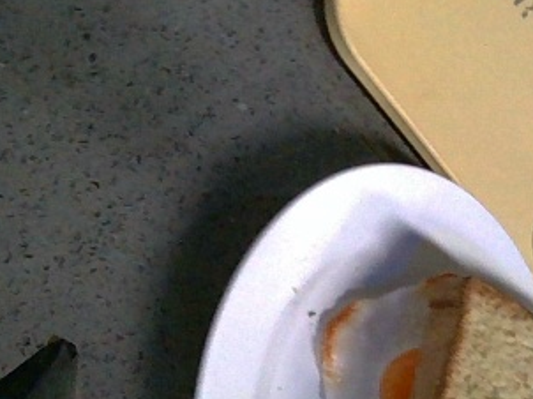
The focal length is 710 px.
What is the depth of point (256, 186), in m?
0.255
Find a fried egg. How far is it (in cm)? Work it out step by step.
Location: (367, 376)
Endpoints: (321, 365), (412, 386)
Span in the image = √((412 − 321)² + (386 − 365)²) = 93 px
Actual span ≈ 3.3 cm
Distance from the camera = focal length × actual span ÷ span in the image = 710 × 3.3 ÷ 93 = 25.2 cm
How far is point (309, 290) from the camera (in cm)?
24.8
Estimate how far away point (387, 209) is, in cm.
26.7
